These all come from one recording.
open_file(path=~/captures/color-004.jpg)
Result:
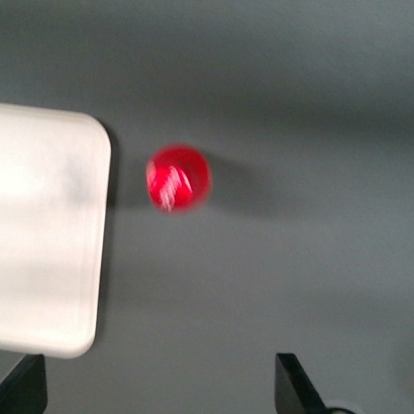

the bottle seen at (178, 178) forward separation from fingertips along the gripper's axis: 15.9cm
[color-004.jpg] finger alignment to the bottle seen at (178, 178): 0.7cm to the right, then 7.2cm up
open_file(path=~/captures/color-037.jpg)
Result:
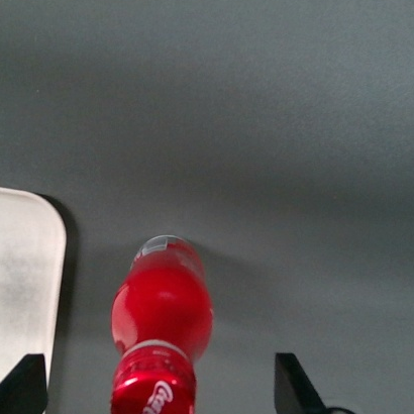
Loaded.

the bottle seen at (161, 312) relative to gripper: 0.1cm to the right, then 1.3cm up, then 2.0cm forward
